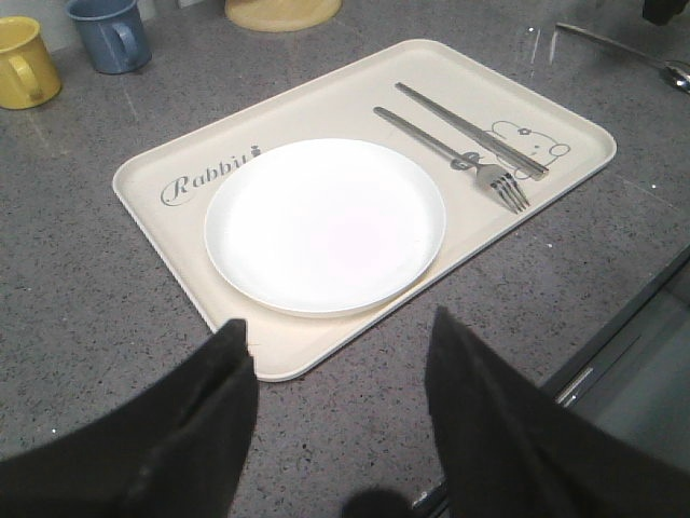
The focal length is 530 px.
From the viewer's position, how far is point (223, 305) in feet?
1.219

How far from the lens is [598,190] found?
43.2 centimetres

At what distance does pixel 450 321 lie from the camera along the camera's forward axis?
0.112 meters

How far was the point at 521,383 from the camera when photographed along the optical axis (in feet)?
0.293

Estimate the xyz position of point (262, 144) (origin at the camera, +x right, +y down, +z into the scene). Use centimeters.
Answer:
(-7.8, -8.5, 49.3)

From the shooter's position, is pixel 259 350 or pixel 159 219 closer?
pixel 259 350

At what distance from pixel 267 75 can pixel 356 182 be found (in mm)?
209

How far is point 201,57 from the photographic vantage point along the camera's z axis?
609 millimetres

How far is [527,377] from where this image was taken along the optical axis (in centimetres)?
32.5

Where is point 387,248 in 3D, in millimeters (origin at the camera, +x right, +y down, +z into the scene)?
(31, 10, 394)

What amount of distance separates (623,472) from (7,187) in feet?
1.733

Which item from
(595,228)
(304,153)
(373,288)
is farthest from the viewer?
(304,153)

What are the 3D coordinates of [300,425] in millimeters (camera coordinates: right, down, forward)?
(-27, 112, 313)

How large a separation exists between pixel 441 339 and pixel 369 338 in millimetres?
239

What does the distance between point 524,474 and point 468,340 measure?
0.032 m

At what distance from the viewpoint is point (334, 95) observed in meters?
0.541

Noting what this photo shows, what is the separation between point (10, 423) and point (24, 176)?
0.802 ft

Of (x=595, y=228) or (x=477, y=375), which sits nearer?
(x=477, y=375)

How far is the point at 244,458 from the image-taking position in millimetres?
108

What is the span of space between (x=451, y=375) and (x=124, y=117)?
514 millimetres

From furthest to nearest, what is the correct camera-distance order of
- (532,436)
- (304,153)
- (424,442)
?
1. (304,153)
2. (424,442)
3. (532,436)

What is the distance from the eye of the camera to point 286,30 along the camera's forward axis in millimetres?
646
